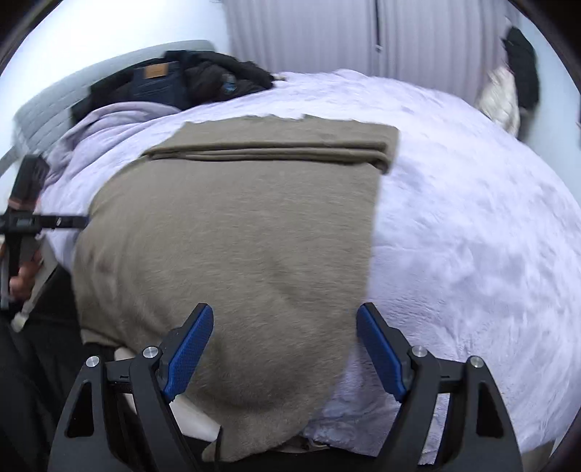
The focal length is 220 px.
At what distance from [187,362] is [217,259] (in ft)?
0.244

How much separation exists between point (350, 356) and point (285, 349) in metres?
0.031

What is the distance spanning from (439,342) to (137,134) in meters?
0.881

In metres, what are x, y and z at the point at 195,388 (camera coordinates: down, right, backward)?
(0.078, -0.050, -0.101)

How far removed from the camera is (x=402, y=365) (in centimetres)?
6.1

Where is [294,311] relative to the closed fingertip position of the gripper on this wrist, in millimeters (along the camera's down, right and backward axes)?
(-5, 4, 19)

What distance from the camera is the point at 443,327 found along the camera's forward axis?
0.321 ft

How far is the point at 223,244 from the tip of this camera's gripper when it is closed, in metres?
0.059

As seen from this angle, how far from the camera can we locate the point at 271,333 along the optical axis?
0.103m

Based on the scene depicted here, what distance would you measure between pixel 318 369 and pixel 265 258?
0.070 metres

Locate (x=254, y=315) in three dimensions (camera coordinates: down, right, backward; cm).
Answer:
(3.4, -1.5, -11.1)

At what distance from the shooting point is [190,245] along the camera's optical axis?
147mm

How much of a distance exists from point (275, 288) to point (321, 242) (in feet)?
0.134

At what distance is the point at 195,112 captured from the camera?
26.36 inches

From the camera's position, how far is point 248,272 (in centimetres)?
12.8

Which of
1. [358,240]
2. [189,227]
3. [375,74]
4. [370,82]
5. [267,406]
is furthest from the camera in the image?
[375,74]

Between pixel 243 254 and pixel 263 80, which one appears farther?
pixel 263 80

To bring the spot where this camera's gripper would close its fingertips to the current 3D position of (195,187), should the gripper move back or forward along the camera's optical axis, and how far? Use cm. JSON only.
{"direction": "forward", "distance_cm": 6.5}

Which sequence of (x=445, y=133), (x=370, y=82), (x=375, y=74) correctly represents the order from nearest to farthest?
(x=445, y=133)
(x=370, y=82)
(x=375, y=74)

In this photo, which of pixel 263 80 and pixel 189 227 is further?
pixel 263 80

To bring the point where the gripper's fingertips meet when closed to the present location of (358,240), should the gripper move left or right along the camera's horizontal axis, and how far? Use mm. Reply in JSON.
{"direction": "right", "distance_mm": 45}

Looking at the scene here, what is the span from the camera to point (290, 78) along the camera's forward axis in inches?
42.13

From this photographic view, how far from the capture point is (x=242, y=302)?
116 mm

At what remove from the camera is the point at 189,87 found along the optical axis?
0.634 meters

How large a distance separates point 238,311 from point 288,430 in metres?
0.068

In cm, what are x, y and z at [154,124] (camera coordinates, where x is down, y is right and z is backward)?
(-45.4, -47.4, -62.5)

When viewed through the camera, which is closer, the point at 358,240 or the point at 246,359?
the point at 246,359
